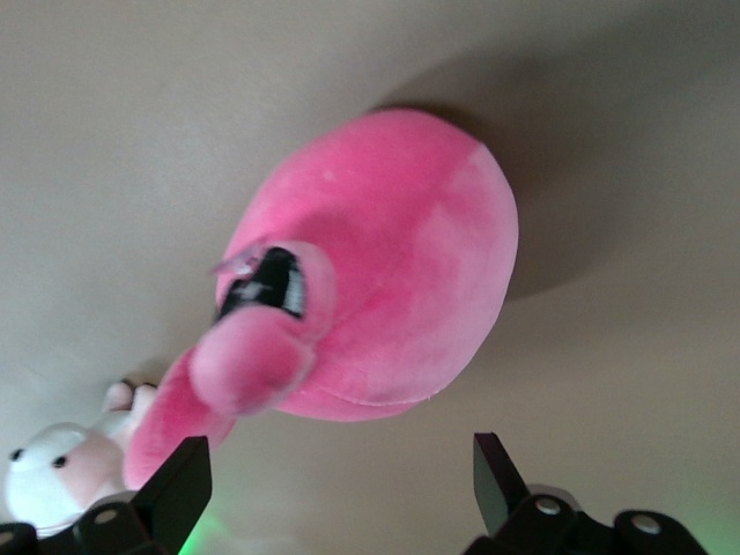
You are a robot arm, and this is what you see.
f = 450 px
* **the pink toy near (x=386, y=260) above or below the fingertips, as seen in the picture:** above
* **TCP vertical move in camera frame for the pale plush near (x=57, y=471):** down
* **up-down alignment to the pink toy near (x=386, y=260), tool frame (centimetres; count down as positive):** -7
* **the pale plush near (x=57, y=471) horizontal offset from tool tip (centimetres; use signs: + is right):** -31
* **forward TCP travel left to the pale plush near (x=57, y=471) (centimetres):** 27
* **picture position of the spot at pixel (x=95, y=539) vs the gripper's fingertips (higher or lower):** lower
